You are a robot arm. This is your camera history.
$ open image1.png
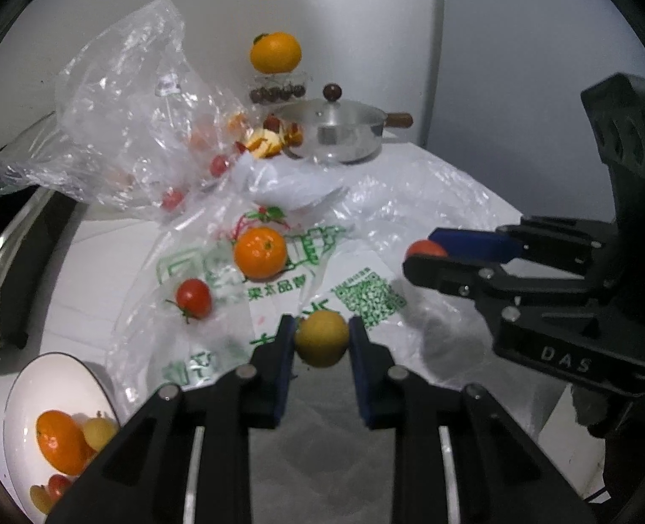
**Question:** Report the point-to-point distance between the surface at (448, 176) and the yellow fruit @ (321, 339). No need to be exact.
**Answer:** 20 centimetres.

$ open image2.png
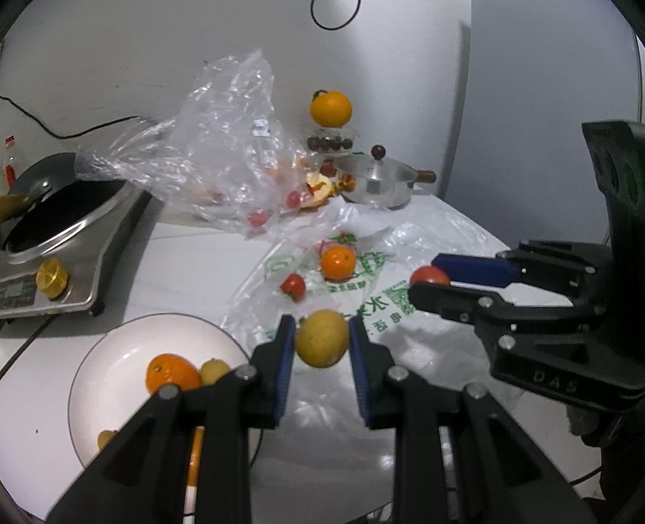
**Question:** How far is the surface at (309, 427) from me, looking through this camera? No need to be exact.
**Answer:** 17 centimetres.

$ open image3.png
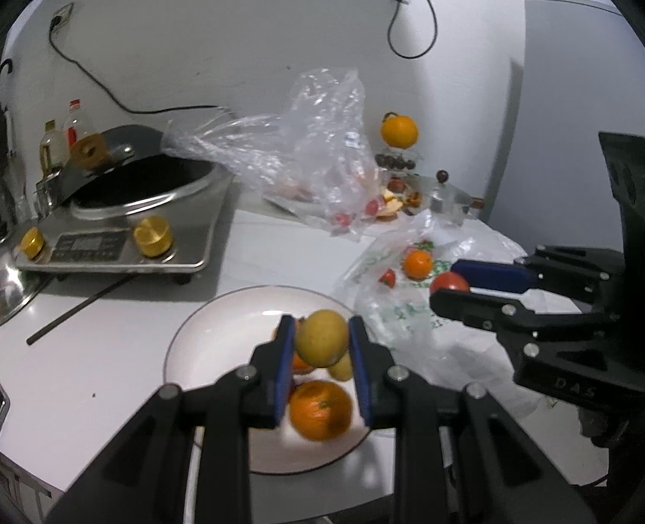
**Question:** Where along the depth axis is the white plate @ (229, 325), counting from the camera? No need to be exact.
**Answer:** 23 centimetres.

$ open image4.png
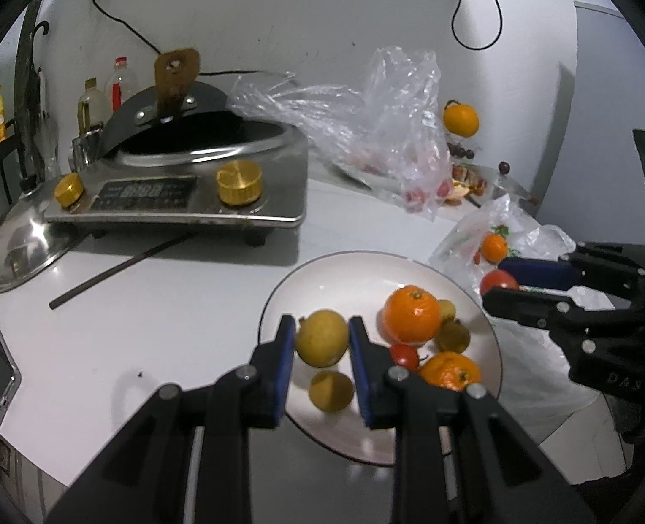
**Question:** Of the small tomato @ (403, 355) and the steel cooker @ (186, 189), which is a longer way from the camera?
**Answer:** The steel cooker.

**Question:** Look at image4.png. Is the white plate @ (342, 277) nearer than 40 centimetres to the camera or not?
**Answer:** Yes.

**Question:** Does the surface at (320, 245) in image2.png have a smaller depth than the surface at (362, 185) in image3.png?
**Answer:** Yes.

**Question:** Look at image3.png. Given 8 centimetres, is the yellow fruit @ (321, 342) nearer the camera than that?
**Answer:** No.

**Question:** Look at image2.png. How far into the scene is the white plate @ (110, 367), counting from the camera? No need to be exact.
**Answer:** 16 centimetres.

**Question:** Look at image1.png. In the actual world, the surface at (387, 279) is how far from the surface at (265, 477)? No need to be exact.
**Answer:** 17 centimetres.

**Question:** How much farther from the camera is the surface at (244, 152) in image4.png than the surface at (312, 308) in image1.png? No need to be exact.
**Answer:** 8 centimetres.

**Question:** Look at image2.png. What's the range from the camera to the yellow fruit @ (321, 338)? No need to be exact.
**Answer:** 10 centimetres.

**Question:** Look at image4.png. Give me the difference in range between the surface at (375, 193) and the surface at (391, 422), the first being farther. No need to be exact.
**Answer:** 34 centimetres.

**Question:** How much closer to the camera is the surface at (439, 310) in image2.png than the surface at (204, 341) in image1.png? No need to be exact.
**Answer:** 4 centimetres.

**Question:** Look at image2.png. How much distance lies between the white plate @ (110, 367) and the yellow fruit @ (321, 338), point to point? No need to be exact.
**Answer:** 21 centimetres.

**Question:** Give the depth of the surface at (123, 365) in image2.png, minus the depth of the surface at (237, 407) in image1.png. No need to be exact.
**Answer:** 11 centimetres.

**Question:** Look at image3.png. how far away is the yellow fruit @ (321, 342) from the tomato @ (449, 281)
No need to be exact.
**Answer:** 9 centimetres.

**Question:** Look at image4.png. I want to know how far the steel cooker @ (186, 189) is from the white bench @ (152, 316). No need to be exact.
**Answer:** 12 centimetres.

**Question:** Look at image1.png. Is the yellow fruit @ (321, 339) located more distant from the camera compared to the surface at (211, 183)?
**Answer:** No.

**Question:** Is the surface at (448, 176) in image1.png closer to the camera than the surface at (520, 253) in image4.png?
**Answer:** Yes.

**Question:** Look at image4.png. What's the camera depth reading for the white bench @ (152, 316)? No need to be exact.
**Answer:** 18 centimetres.

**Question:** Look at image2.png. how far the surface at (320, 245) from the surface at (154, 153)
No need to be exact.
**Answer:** 34 centimetres.

